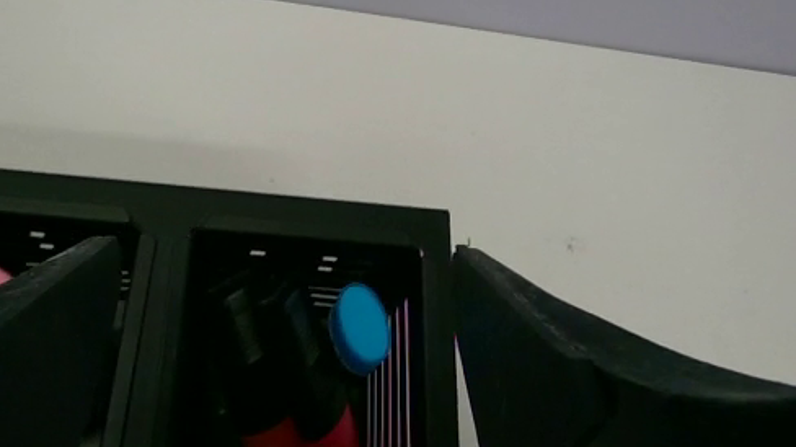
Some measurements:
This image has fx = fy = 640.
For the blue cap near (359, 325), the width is 1.8 cm.
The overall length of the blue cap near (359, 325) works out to 2.7 cm.
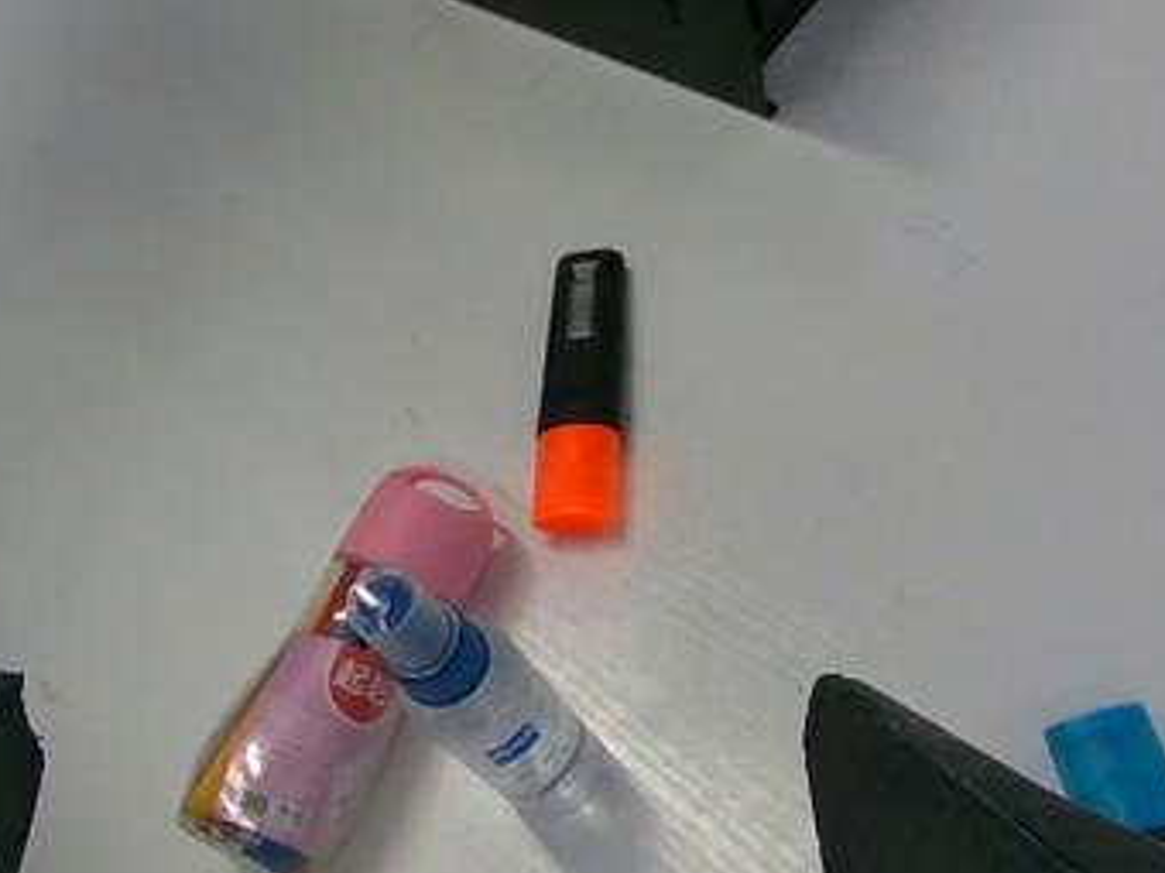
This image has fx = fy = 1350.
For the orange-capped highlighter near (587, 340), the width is 2.6 cm.
